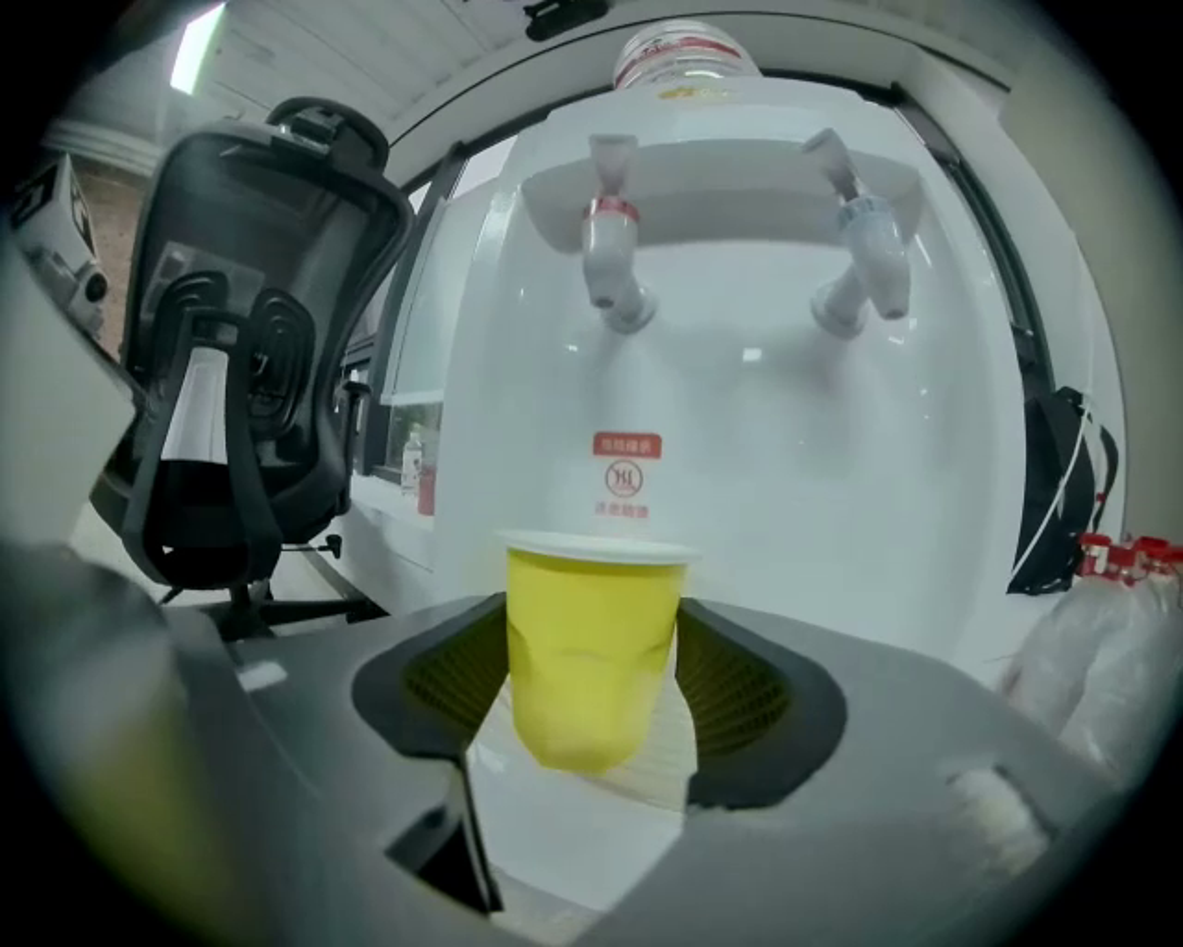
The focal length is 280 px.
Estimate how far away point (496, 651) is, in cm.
9.9
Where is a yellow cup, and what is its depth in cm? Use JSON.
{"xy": [594, 603], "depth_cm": 9.4}
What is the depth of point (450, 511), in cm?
12.9
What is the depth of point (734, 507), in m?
0.117
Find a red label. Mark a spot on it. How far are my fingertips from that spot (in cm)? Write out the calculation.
Where the fingertips would meet: at (577, 598), depth ~ 10.7 cm
Red label: at (610, 442), depth ~ 13.8 cm
Ahead = object depth - fingertip depth = 13.8 - 10.7 = 3.1 cm
Right of the fingertips ~ 1.5 cm
Down from the fingertips ~ -6.5 cm
Distance = sqrt(ahead**2 + right**2 + down**2) = sqrt(3.1**2 + 1.5**2 + (-6.5)**2) = 7.4 cm
